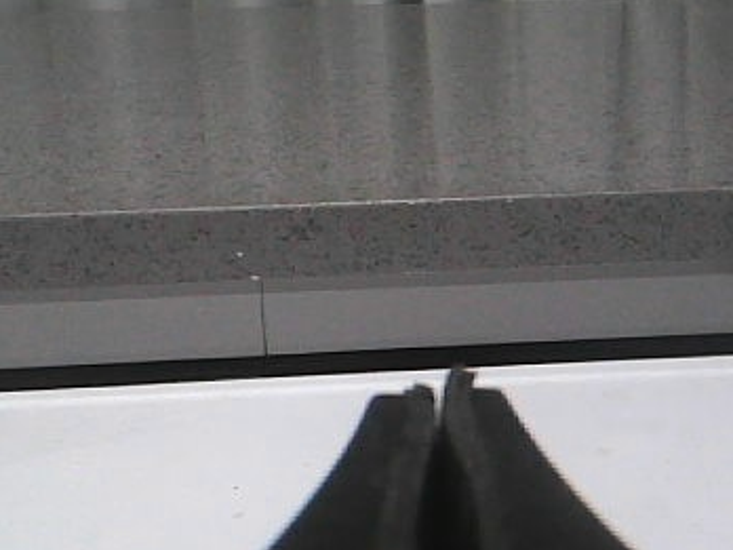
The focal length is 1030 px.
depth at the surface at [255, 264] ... 521 mm
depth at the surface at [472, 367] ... 552 mm
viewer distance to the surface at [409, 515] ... 94 mm
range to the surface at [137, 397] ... 538 mm
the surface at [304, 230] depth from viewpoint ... 513 mm
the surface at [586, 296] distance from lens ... 539 mm
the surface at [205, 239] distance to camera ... 515 mm
